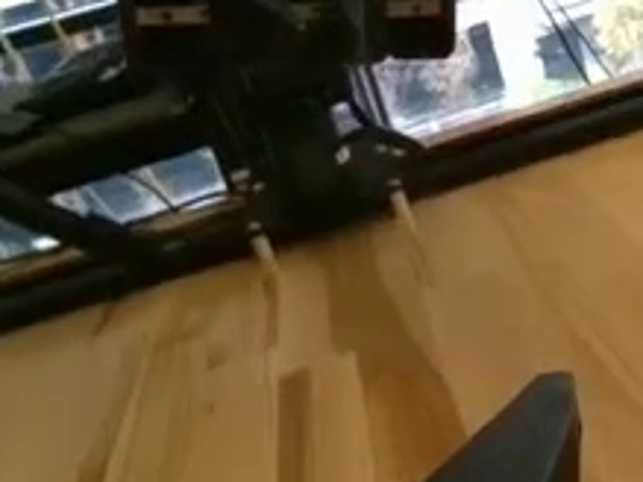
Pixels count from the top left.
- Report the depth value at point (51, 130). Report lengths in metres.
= 1.139
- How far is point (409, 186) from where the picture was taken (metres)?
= 0.759
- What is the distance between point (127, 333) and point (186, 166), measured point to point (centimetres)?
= 45.9
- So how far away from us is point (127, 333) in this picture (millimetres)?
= 691
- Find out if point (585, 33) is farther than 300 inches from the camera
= No.
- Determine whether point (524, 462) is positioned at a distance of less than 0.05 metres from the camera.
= No.
